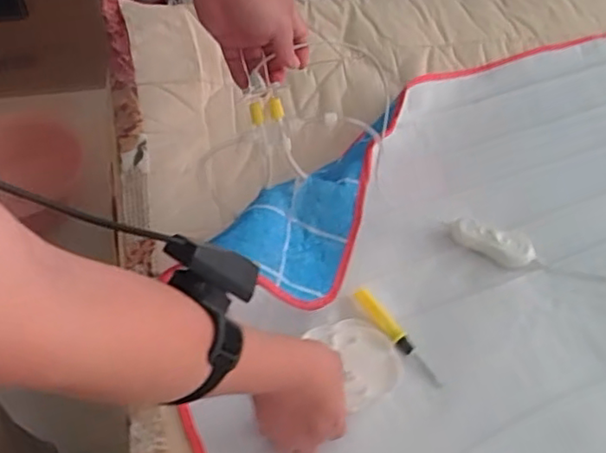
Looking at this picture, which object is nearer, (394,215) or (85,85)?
(394,215)

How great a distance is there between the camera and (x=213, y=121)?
35.18 inches

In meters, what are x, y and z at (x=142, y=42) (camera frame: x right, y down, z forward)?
(-0.244, -0.279, 0.945)

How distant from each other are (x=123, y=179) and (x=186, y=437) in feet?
1.16

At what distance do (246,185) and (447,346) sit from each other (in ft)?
1.11

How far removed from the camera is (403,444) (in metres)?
0.61

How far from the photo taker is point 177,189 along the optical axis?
78.9 centimetres

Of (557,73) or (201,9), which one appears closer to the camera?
(201,9)

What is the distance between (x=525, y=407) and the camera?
2.165 ft

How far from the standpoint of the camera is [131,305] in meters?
0.35

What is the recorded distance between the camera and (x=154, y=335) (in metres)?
0.36

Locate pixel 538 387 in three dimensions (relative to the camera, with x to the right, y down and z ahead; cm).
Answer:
(25.7, 17.6, 67.9)

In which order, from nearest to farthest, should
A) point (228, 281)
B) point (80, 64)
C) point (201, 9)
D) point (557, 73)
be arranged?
1. point (228, 281)
2. point (201, 9)
3. point (557, 73)
4. point (80, 64)

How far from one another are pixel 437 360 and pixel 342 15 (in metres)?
0.62

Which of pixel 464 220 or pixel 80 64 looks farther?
pixel 80 64

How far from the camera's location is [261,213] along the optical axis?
2.140 feet

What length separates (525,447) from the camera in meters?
0.63

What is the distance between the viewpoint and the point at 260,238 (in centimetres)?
63.8

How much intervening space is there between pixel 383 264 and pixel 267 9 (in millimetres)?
330

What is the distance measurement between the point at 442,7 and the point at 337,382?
0.76 meters

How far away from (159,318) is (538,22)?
95.7 cm

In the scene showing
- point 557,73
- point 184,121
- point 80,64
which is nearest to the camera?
point 184,121

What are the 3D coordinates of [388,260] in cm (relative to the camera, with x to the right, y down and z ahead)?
(10.4, 4.2, 75.6)
